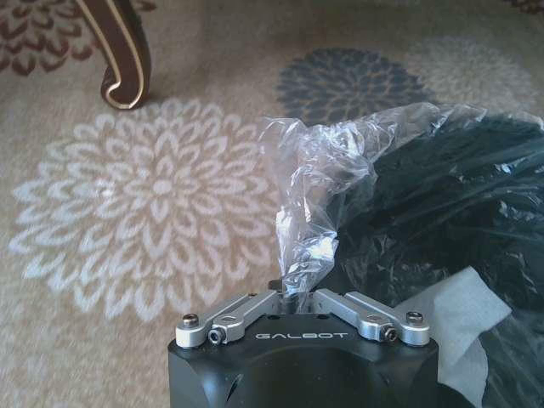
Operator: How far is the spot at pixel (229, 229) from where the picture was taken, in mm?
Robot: 542 mm
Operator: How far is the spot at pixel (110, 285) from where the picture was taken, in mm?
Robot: 473 mm
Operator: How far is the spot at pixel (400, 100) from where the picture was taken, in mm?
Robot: 765 mm
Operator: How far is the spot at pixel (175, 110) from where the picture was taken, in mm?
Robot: 672 mm
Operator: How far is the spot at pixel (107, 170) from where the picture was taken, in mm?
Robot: 578 mm
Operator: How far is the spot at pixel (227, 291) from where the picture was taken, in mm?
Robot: 487 mm
